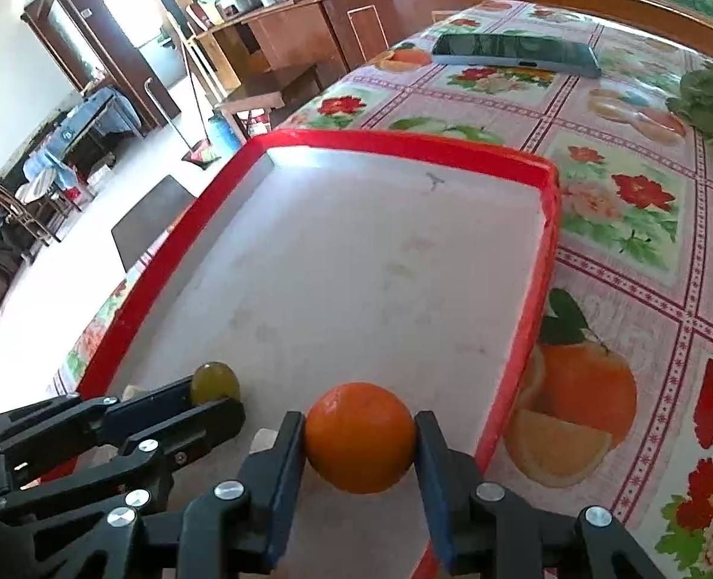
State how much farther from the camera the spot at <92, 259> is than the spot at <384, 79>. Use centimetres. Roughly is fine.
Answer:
roughly 163 cm
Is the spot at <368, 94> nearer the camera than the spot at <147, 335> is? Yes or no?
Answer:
no
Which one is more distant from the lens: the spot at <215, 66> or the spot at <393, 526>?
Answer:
the spot at <215, 66>
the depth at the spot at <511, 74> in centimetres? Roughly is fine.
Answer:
roughly 27 cm
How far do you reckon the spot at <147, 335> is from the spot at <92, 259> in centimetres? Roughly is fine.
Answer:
roughly 236 cm
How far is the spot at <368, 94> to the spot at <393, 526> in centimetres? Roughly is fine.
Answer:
roughly 32 cm
